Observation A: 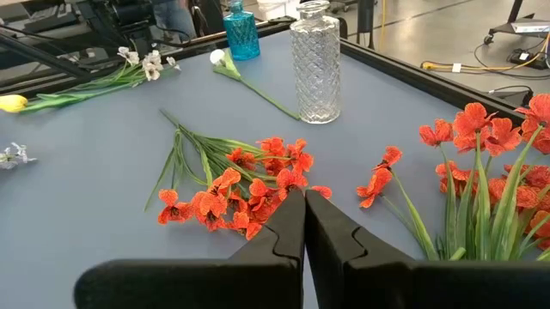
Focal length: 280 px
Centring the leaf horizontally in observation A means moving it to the right.
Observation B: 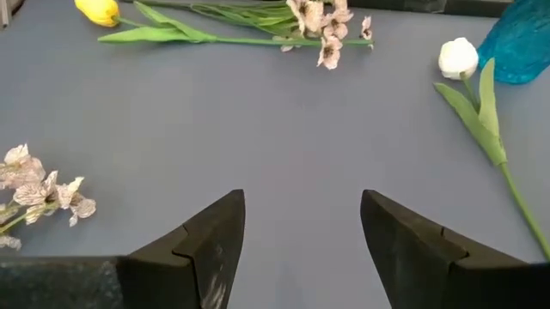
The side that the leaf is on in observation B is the right.
